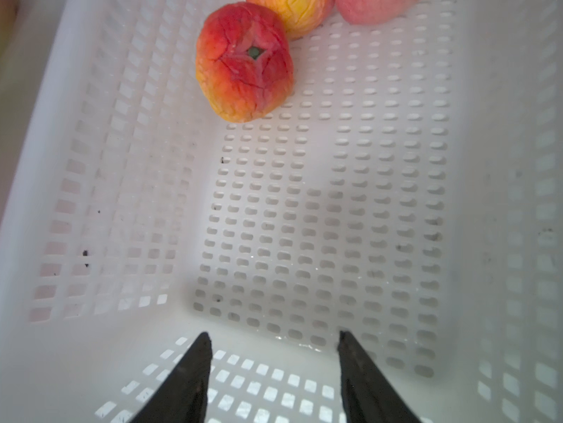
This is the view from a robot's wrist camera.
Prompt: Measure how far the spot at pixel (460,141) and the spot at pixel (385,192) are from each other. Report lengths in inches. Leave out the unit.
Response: 2.1

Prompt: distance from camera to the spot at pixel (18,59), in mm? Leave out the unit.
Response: 315

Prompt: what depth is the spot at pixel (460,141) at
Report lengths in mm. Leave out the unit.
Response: 157

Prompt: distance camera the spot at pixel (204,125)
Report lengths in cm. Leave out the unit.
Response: 20.6

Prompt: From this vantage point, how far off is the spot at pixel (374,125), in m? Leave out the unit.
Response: 0.176

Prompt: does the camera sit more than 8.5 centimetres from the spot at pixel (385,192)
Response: Yes.

